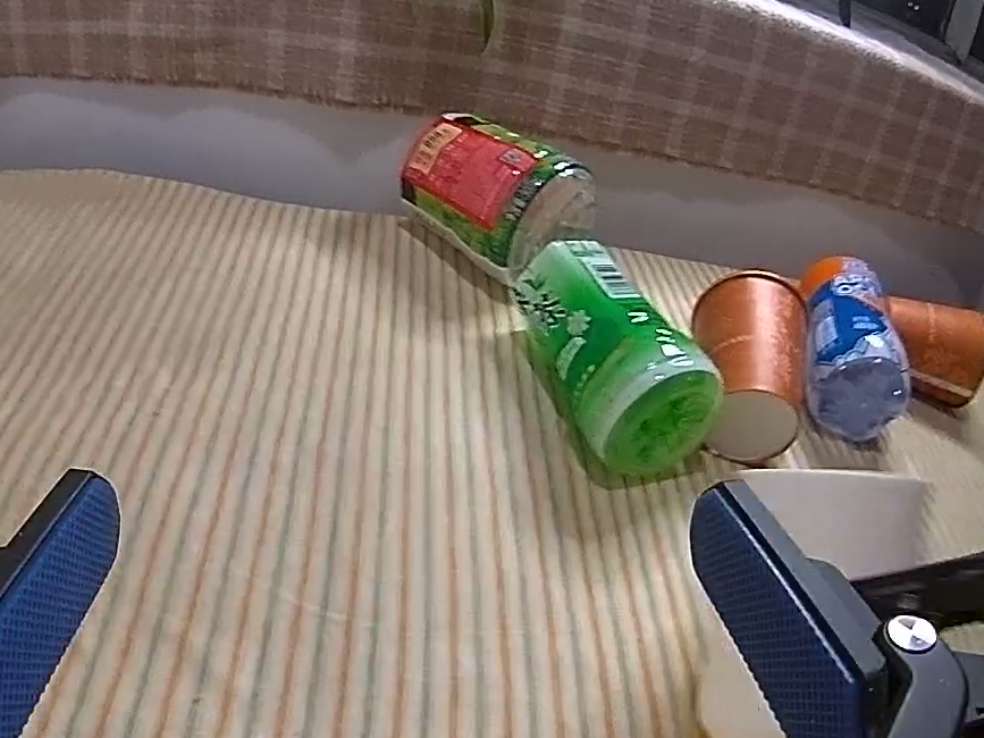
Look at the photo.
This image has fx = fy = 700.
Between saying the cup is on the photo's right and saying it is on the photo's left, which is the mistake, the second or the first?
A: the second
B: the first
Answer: A
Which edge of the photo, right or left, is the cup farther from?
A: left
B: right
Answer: A
